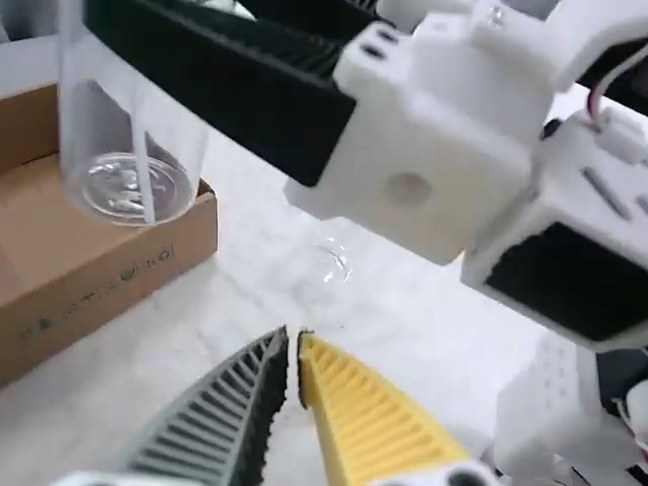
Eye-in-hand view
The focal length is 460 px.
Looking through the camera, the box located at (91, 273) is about 229 millimeters away.
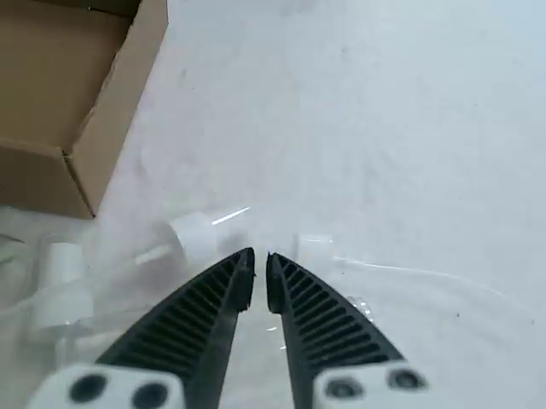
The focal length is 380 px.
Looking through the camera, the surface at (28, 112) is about 231 millimeters away.
